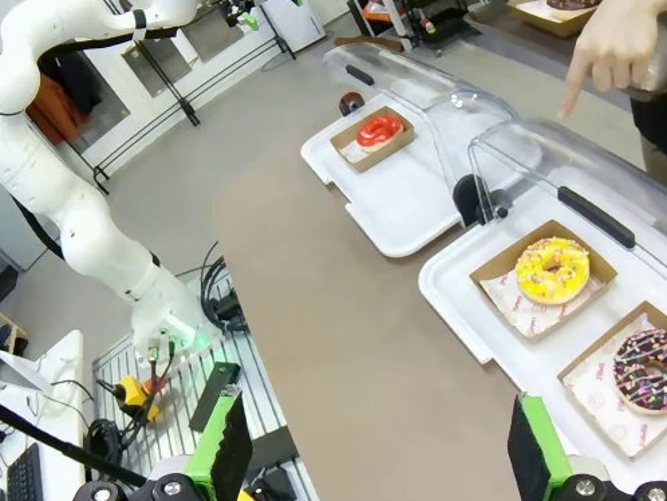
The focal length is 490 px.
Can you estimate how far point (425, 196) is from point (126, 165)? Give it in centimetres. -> Just about 391.9 centimetres.
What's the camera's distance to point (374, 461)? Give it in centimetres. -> The depth is 53.9 centimetres.
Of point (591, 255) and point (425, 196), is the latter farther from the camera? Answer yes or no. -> Yes.
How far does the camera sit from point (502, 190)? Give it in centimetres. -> About 60.7 centimetres from the camera.
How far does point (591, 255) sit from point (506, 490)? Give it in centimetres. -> I get 30.2 centimetres.
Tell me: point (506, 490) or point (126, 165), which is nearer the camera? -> Going with point (506, 490).
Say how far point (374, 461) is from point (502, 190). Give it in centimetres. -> 37.6 centimetres or so.
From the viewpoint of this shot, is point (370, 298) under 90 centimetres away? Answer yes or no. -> Yes.
